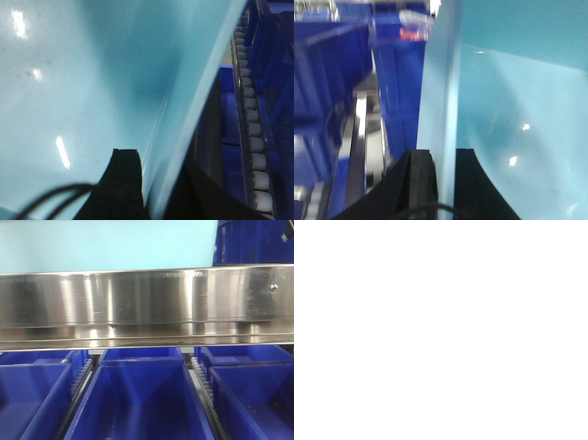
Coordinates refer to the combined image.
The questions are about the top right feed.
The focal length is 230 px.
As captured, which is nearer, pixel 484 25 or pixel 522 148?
pixel 522 148

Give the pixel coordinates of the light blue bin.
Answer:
(514, 115)

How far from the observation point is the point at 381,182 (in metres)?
0.088

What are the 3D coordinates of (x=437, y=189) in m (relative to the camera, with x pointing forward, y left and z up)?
(0.094, -0.001, -0.037)

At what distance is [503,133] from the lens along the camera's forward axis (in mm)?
222

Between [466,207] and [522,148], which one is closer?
[466,207]

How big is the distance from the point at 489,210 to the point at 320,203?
517 mm

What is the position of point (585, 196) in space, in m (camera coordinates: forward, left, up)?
(0.207, -0.136, -0.088)

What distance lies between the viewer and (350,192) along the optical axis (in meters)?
0.492

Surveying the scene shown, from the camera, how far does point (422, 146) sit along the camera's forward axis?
173 mm

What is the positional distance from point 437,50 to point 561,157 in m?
0.154

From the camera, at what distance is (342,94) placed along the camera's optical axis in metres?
0.586

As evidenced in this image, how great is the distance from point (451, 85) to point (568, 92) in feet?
0.532

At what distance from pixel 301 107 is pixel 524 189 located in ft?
1.526

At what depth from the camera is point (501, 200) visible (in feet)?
0.253

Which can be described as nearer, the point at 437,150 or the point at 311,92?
the point at 437,150

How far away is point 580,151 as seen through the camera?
219mm

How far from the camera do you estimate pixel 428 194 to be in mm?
92
